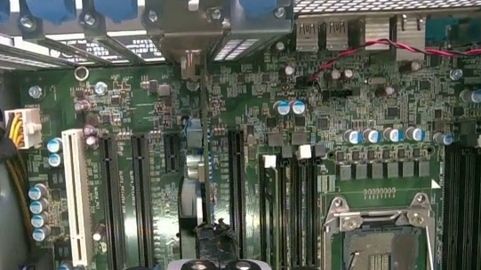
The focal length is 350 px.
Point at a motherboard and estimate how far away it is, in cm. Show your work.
Location: (319, 162)
Endpoints: (28, 155), (444, 176)
Apparent size = √((444 − 28)² + (176 − 155)²) = 417 px
Physical size ≈ 27.4 cm
Distance from the camera = focal length × physical size / apparent size = 350 × 27.4 / 417 = 23.0 cm
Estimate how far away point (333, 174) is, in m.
0.23
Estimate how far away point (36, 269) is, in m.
0.21
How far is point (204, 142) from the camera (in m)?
0.16
